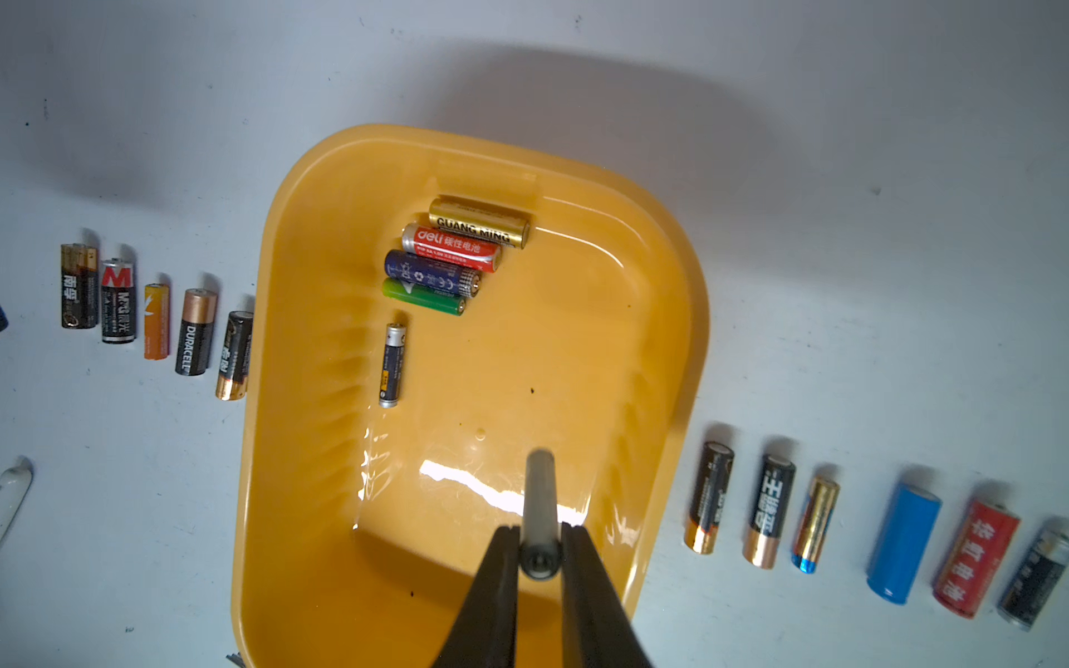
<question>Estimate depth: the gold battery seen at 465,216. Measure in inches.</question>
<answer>~7in.</answer>
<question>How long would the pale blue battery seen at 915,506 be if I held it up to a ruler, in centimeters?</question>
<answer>~5cm.</answer>
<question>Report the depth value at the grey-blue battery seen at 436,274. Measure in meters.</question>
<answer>~0.18m.</answer>
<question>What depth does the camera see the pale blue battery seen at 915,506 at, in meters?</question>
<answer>~0.16m.</answer>
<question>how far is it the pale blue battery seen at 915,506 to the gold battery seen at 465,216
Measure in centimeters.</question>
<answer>~23cm.</answer>
